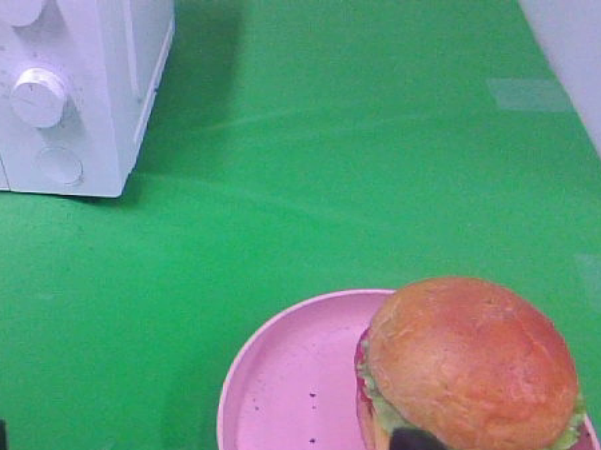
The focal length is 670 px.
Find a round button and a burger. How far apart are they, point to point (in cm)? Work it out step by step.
Round button: at (39, 96), depth ≈ 44.9 cm
Burger: at (461, 361), depth ≈ 30.6 cm
Difference in the image plane ≈ 28.0 cm
Depth difference = 44.9 - 30.6 = 14.3 cm
Straight-line distance = sqrt(difference in the image plane^2 + depth difference^2) = sqrt(28.0^2 + 14.3^2) = 31.4 cm
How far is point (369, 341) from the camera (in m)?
0.36
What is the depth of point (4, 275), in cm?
48.8
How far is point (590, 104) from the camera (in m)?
0.61
